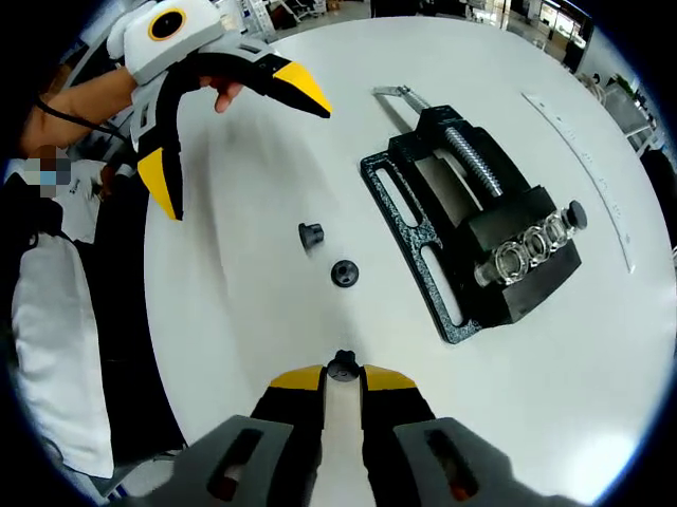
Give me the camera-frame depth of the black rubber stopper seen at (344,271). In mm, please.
142 millimeters

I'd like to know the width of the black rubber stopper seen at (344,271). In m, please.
0.017 meters

